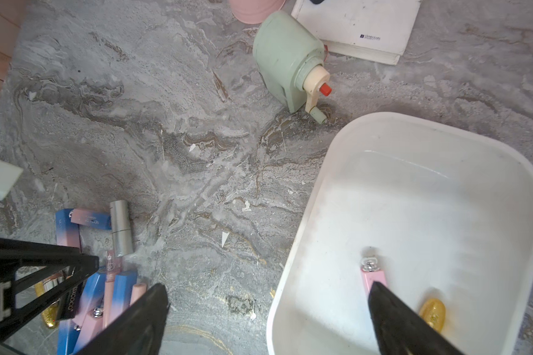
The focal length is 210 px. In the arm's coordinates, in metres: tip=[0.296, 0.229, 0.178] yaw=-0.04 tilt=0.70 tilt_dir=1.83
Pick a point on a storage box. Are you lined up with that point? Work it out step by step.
Storage box: pixel (402, 199)
Spot straight below the gripper: (304, 250)
Offset right in the image ≈ 0.112 m
Offset up in the image ≈ 0.056 m
Image right, in the arm's axes = (cos(yaw), sin(yaw)) = (cos(-0.04), sin(-0.04)) = (0.999, -0.040)
Image up, in the arm's axes = (-sin(yaw), cos(yaw)) = (0.040, 0.999)
Move = offset right × image right + offset up × image up = 0.112 × (0.999, -0.040) + 0.056 × (0.040, 0.999) = (0.114, 0.051) m
New position = tip + move = (0.296, 0.229) + (0.114, 0.051) = (0.410, 0.280) m
Length of the move = √(0.114² + 0.051²) = 0.125 m
Lined up (within 0.02 m)? 0.125 ≥ 0.02, so no
